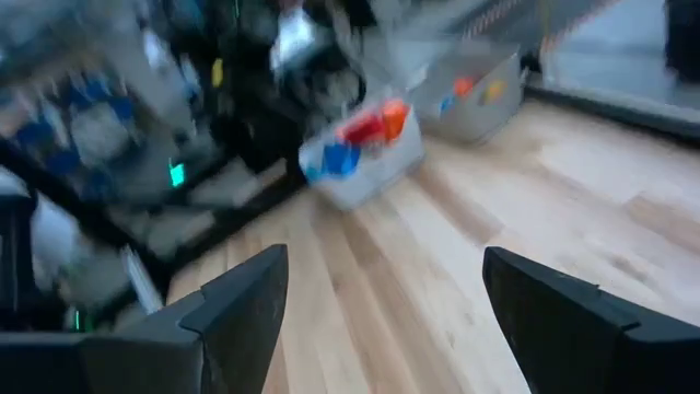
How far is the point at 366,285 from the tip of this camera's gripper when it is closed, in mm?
350

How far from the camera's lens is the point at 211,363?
0.061 m

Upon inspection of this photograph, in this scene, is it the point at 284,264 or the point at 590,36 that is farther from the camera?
the point at 590,36

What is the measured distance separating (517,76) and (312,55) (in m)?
0.660

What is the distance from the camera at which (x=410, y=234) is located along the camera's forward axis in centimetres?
47.2

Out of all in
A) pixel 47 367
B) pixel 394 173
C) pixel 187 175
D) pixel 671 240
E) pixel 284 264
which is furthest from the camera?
pixel 187 175

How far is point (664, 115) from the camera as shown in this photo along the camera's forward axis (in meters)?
0.378

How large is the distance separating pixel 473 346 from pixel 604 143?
286 millimetres

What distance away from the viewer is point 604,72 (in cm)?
185.5

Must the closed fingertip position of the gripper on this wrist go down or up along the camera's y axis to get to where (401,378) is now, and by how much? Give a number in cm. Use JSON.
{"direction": "down", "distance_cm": 15.2}

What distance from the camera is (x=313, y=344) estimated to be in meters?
0.422

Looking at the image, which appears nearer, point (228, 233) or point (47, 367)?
point (47, 367)

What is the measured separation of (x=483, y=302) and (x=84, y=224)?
669mm

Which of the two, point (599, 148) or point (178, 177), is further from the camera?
point (178, 177)

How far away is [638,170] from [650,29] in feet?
7.348

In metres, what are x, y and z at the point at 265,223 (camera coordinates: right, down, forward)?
(-0.176, 0.047, 0.698)

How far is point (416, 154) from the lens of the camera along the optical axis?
1.885ft

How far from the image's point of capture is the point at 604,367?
6.2 cm

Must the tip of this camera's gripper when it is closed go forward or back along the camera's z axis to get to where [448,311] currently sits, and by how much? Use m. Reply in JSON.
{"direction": "forward", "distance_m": 0.254}

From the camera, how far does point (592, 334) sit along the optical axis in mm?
64

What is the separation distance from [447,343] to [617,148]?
294 mm

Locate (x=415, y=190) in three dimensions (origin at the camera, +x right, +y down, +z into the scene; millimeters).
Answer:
(91, -13, 533)

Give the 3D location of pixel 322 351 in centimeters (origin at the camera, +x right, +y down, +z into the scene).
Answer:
(-3.7, 17.5, 40.8)

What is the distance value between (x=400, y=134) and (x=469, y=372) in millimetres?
351

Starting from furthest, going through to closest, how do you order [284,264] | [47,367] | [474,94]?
[474,94], [284,264], [47,367]

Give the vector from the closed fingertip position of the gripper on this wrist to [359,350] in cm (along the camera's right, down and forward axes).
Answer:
(-0.5, 14.5, 27.4)

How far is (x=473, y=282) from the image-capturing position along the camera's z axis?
372 millimetres
